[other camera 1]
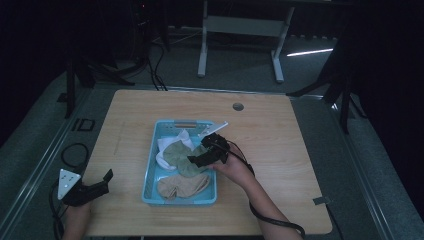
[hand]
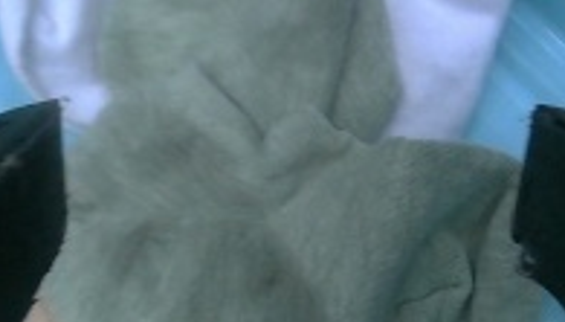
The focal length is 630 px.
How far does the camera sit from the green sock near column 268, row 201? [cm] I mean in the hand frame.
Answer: 15.9 centimeters
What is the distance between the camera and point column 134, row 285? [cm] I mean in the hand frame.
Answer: 15.9 centimeters
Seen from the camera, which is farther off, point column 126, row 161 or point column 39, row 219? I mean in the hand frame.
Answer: point column 126, row 161
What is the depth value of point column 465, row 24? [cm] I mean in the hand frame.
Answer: 18.5 centimeters
